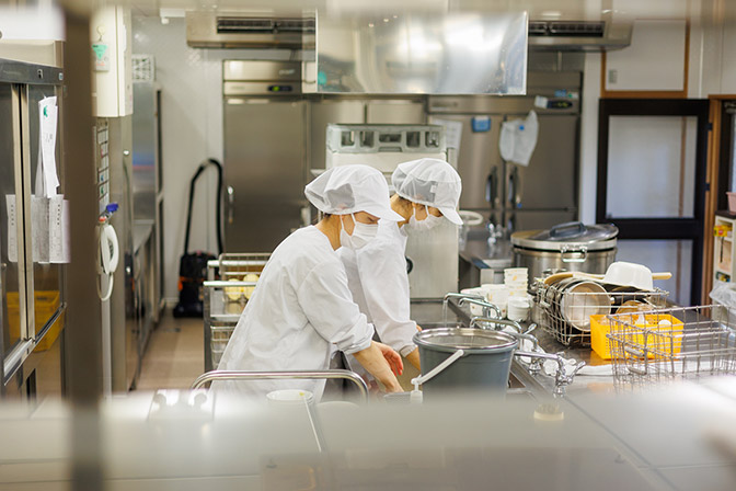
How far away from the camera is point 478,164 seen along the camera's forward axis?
643 cm

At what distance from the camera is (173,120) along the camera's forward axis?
695 centimetres

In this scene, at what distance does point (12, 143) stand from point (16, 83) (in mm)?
189

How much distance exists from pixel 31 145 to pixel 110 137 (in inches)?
53.3

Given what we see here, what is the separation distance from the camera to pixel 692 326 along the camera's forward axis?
9.75 ft

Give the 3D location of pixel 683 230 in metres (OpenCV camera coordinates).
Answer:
(2.52, -0.12, 6.55)

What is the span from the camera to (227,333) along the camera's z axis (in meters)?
3.39

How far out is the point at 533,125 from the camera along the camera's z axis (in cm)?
641

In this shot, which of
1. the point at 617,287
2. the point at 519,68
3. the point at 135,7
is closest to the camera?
the point at 135,7

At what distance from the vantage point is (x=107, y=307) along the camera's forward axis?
13.1 ft

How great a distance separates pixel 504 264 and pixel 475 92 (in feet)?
3.32

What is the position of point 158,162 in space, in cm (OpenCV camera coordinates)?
(-172, -68, 673)

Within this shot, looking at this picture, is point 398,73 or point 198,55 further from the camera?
point 198,55

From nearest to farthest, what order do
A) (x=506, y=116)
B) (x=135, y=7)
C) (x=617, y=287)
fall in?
(x=135, y=7) < (x=617, y=287) < (x=506, y=116)

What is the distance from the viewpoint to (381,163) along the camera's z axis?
3.77 meters

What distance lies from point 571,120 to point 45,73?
5115mm

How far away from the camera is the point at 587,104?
659cm

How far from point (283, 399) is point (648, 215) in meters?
5.66

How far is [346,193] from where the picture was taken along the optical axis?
2.48 meters

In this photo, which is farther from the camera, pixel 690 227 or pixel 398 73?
pixel 690 227

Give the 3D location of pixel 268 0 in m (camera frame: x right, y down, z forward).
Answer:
(-0.05, -0.13, 0.44)

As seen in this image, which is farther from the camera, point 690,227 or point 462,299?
point 690,227

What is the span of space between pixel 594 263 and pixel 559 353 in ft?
4.77
